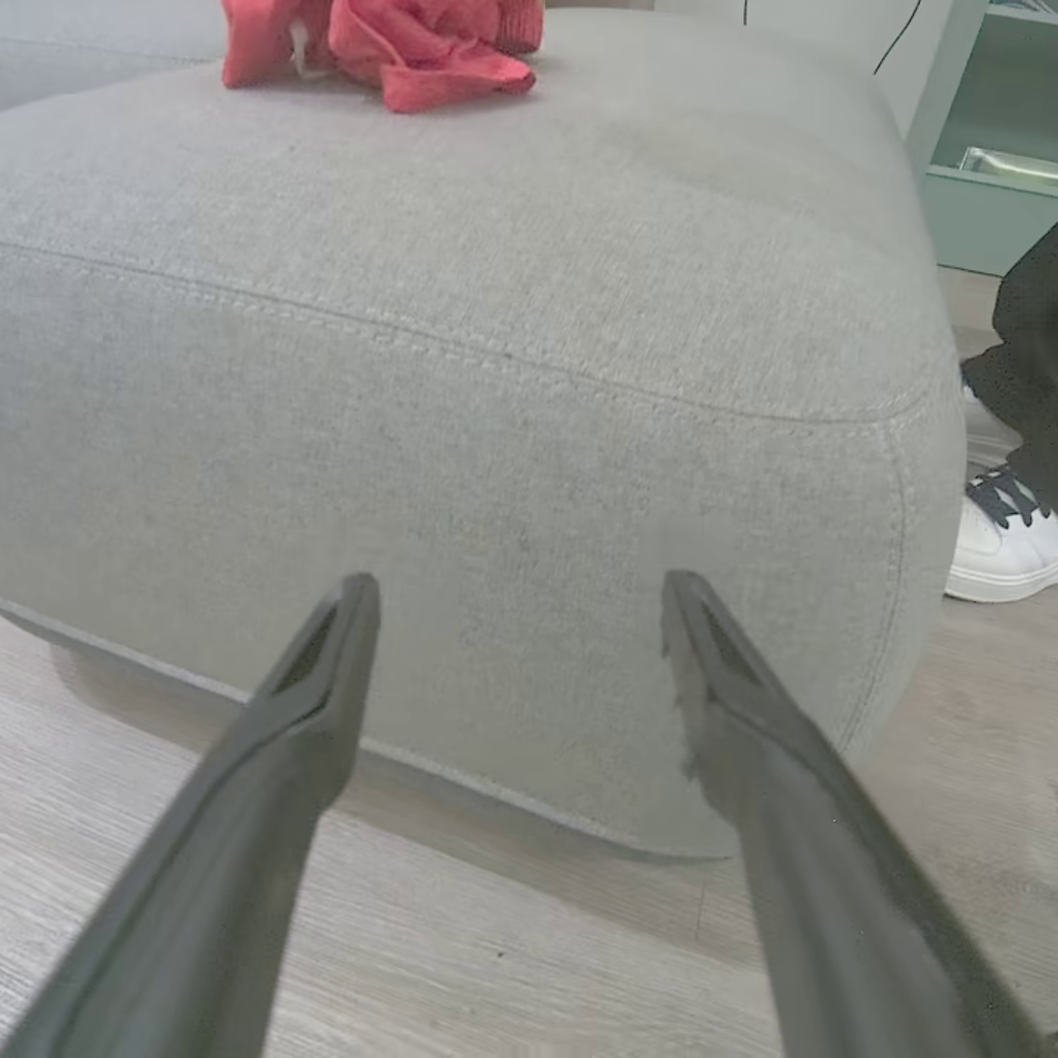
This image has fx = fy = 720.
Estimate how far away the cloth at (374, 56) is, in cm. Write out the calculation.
Physical size: about 14.5 cm
Edges: (227, 56), (512, 56)
Size in pixels = 512 - 227 = 285 px
Depth = focal length * physical size / size in pixels = 720 * 14.5 / 285 = 36.6 cm
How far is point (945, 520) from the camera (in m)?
0.264
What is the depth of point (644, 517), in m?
0.244
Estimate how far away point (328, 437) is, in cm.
26.4
